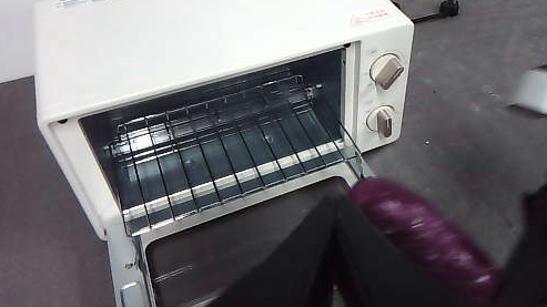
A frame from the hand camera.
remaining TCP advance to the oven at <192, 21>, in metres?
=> 0.415 m along the approach axis.
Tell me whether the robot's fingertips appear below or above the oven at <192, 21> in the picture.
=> In the picture, the robot's fingertips are below the oven at <192, 21>.
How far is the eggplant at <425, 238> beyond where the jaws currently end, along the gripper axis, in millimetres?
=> Approx. 94 mm.
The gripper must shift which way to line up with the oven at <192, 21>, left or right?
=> Looks like left.
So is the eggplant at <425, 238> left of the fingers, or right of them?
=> Hmm, right.
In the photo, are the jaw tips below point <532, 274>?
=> No.
